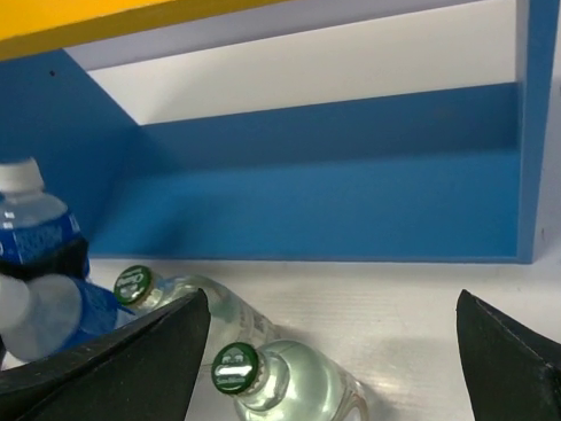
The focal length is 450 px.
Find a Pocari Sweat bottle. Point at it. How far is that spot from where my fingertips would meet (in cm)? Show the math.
Where the fingertips would meet: pixel (330, 305), depth ≈ 14.9 cm
Pocari Sweat bottle: pixel (32, 223), depth ≈ 36.0 cm
Forward = object depth − fingertip depth = 36.0 − 14.9 = 21.1 cm
Right of the fingertips ≈ -24.8 cm
Down from the fingertips ≈ -3.9 cm
Distance = √(forward² + right² + down²) = √(21.1² + (-24.8)² + (-3.9)²) = 32.8 cm
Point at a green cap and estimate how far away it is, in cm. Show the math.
Pixel: (236, 365)
Opposite edges: (235, 342), (235, 394)
Size in pixels = 394 − 342 = 52 px
Physical size ≈ 2.5 cm
Depth = focal length × physical size / size in pixels = 450 × 2.5 / 52 = 21.6 cm
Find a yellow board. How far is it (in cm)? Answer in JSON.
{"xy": [22, 15], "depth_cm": 24.7}
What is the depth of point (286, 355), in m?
0.26
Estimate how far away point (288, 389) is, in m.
0.25
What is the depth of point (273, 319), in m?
0.43
